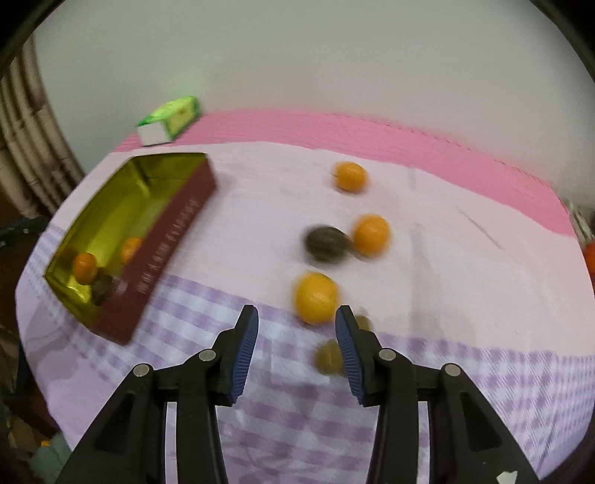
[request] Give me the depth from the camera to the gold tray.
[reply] about 275 mm
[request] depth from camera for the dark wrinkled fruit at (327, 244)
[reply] about 189 mm
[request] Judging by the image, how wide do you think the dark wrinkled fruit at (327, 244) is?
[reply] about 38 mm
